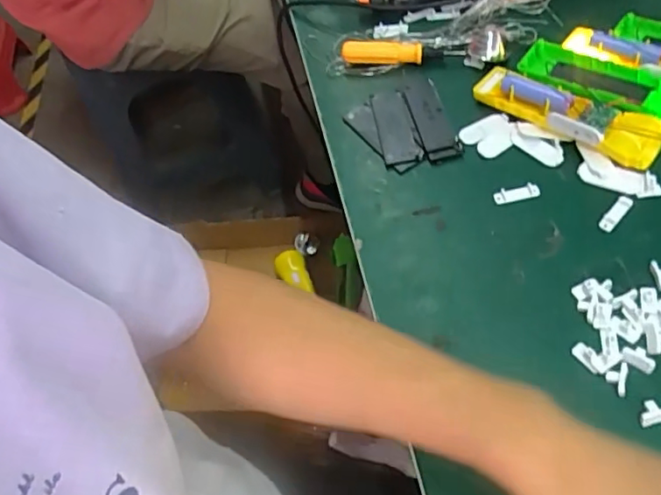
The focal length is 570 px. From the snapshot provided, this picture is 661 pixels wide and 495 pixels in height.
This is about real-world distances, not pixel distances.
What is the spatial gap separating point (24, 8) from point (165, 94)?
624 mm

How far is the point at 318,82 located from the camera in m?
0.580

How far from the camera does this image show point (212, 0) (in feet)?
3.116

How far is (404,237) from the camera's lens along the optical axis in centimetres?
45.2

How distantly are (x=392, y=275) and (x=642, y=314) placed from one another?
0.174 meters

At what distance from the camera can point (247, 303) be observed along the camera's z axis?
34.0cm

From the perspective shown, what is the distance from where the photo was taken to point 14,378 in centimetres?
21.0

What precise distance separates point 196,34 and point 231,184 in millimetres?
675

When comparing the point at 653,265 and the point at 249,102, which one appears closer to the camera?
the point at 653,265

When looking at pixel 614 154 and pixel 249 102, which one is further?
pixel 249 102

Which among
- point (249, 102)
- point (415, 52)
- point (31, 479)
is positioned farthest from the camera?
point (249, 102)

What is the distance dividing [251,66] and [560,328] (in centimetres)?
77.0

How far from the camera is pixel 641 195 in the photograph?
0.439m

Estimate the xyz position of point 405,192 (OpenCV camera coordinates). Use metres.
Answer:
(0.065, -0.048, 0.481)

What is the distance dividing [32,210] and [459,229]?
0.995ft

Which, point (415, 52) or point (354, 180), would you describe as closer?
point (354, 180)

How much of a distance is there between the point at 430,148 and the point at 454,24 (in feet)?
0.630

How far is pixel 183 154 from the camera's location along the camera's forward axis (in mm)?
1643

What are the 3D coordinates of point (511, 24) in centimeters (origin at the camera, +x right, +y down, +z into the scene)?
(19.1, -23.5, 56.4)

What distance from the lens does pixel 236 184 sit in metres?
1.587

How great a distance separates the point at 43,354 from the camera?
221mm

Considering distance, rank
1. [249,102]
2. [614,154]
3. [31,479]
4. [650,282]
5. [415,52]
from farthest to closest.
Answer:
[249,102], [415,52], [614,154], [650,282], [31,479]

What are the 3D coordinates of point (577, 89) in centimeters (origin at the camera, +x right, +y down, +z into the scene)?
(22.2, -14.2, 48.5)
